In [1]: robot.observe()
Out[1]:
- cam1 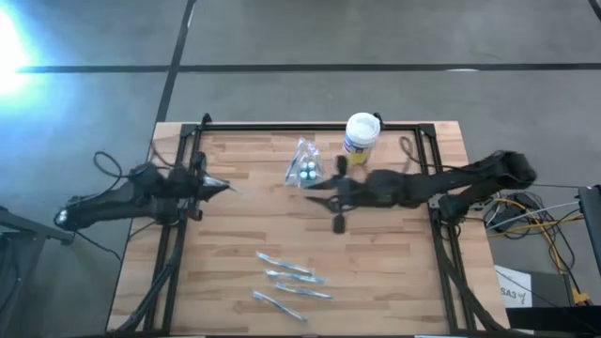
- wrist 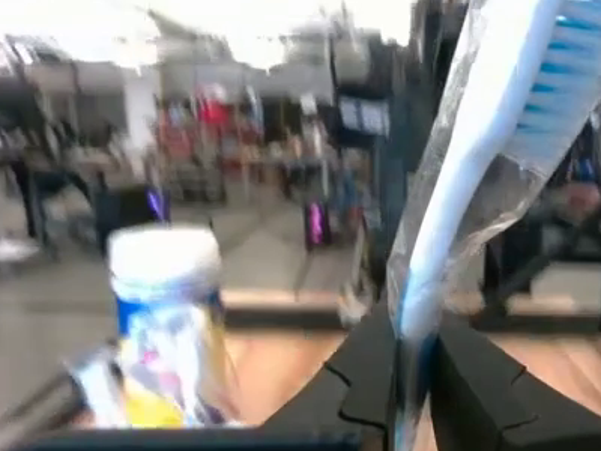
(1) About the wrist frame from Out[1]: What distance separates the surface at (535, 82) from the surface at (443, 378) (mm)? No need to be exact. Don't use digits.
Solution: Fifty-one millimetres
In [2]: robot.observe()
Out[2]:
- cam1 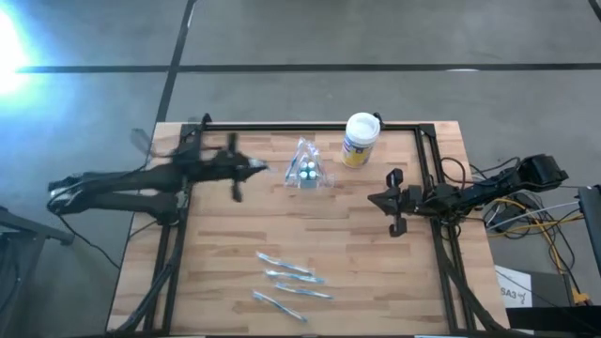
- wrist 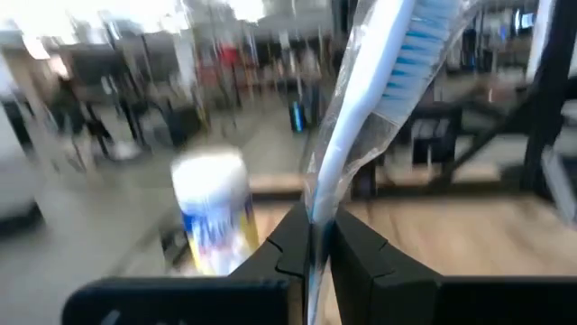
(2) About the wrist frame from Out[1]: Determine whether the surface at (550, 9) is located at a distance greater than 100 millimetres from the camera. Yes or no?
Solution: No
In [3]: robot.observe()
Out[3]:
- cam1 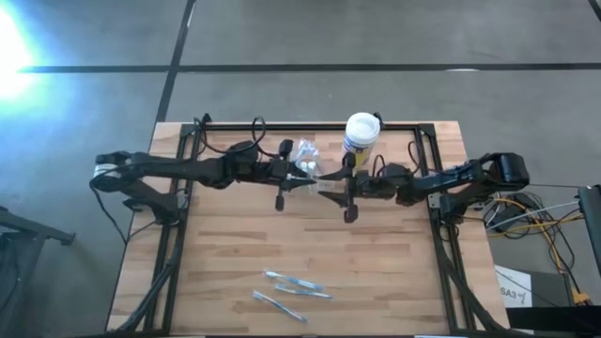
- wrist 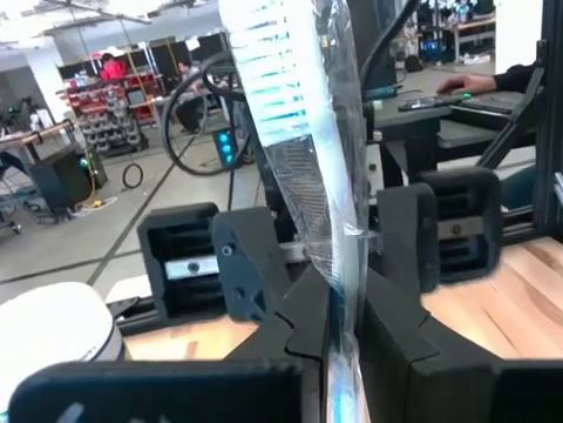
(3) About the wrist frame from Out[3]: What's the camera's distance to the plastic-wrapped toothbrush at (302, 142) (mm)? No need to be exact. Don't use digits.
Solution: Ninety-six millimetres
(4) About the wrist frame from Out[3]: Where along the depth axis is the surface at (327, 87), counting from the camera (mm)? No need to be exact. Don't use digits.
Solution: Ninety-one millimetres
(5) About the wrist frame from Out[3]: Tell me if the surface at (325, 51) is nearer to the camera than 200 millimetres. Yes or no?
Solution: Yes
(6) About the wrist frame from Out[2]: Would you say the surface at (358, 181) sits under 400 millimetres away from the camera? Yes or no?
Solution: No
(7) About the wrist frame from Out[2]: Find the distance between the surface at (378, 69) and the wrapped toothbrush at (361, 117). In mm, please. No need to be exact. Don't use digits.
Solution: Fourteen millimetres
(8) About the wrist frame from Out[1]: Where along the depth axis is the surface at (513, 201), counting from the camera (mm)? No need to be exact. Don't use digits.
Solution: Eighty-five millimetres
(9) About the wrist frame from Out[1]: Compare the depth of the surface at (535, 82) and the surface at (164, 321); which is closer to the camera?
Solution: The surface at (535, 82)
